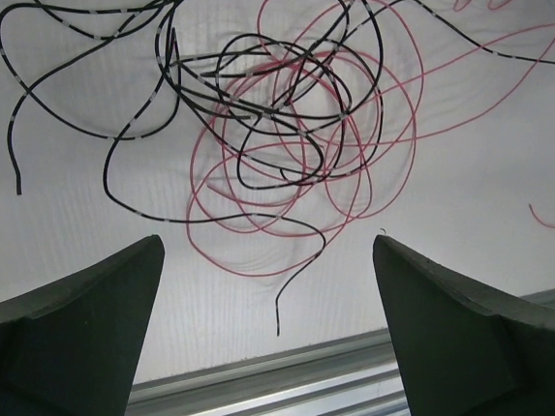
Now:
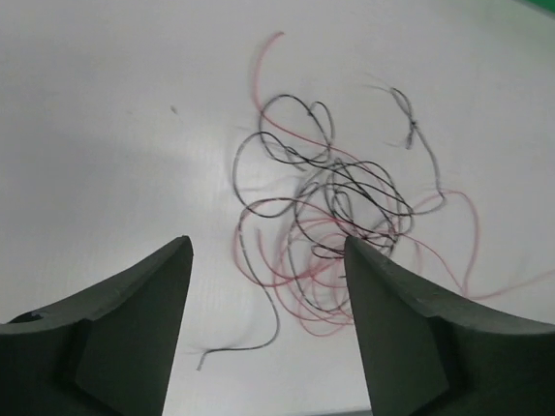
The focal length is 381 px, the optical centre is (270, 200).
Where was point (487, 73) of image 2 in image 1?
out of view
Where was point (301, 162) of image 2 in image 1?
out of view
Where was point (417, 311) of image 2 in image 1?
on the gripper
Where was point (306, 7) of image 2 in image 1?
out of view
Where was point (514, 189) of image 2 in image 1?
out of view
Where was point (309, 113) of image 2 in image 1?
out of view
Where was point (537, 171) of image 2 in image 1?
out of view
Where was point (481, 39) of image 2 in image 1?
out of view
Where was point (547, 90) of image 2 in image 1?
out of view
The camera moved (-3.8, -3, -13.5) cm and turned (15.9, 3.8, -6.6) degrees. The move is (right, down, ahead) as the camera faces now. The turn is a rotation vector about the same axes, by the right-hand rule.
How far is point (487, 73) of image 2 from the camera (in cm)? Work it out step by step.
Match in image 1: out of view, so can't triangulate
Depth ≈ 40.2 cm
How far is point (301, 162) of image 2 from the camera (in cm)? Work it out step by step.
Match in image 1: out of view, so can't triangulate
Depth ≈ 33.9 cm
